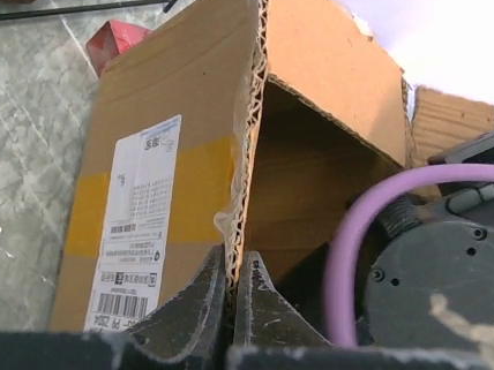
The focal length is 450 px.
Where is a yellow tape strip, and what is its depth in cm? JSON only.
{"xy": [203, 175], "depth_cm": 20.2}
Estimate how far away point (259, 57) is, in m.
0.163
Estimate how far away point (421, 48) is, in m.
0.777
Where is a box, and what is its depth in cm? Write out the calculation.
Pixel: (115, 36)
Edges: (90, 60), (132, 24)
Span in pixels = √((132 - 90)² + (60 - 24)²) = 55 px
True span ≈ 4.9 cm
Distance = focal length × true span / span in pixels = 450 × 4.9 / 55 = 40.1 cm
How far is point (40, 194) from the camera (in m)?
0.337
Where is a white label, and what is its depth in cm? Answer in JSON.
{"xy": [126, 285], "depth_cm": 23.4}
